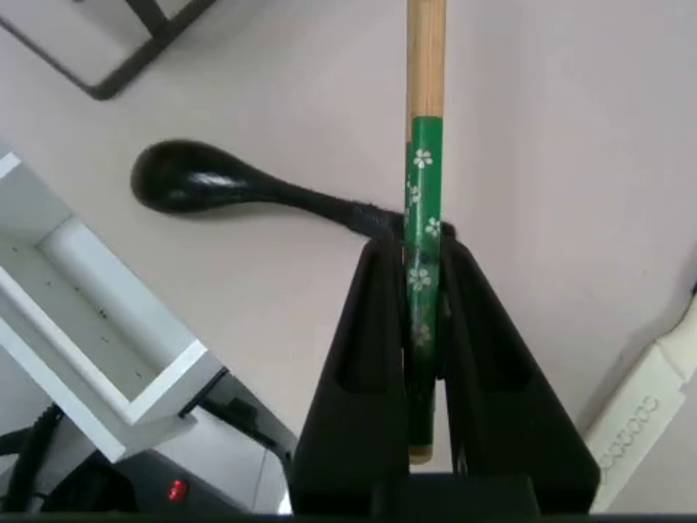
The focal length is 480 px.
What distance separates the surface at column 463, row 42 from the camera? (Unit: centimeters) 26.1 centimeters
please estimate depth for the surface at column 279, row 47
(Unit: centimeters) 25.6 centimeters
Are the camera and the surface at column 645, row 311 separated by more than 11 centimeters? yes
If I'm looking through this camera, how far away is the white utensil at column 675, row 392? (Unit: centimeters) 21.2 centimeters
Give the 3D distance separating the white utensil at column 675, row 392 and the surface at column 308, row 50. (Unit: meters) 0.252 meters
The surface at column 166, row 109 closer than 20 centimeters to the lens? no
